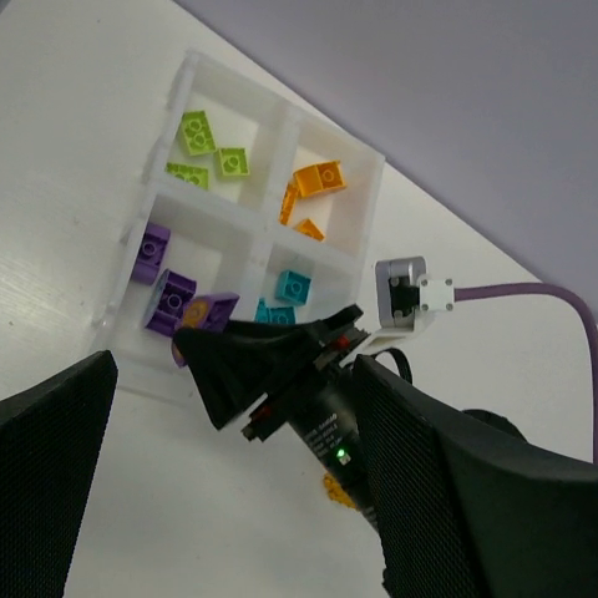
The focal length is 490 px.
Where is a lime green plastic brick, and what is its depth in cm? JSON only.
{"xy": [196, 131], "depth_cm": 52.0}
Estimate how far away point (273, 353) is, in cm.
30.6
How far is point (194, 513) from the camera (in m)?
0.49
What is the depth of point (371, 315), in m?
0.61
